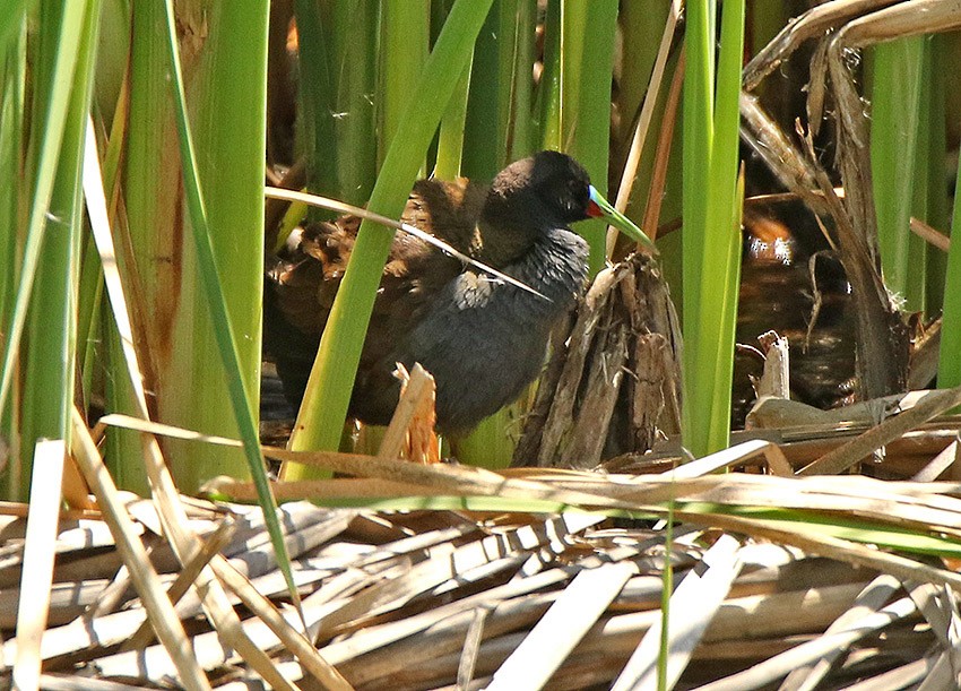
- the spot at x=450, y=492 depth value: 92 cm
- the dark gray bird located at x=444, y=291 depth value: 127 cm
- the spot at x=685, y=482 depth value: 93 cm
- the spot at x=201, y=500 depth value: 96 cm
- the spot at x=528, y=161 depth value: 124 cm
